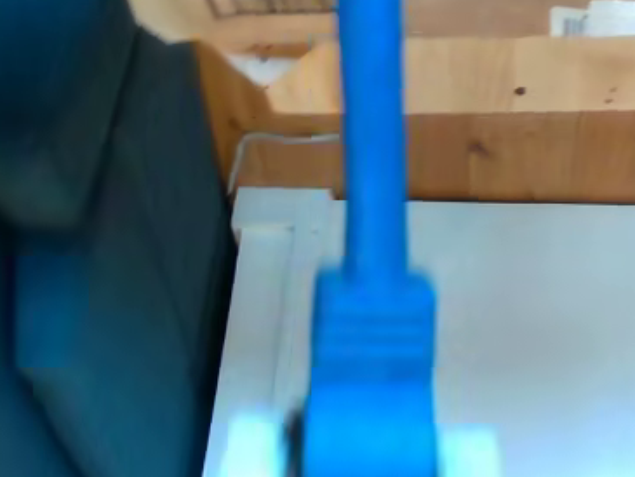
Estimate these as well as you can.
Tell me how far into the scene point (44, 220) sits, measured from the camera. 1.17 m.
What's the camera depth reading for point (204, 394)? Estimated at 1.79 m.
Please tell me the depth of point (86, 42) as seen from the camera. Somewhere near 1.19 m.
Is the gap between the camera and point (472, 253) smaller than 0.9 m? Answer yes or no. no
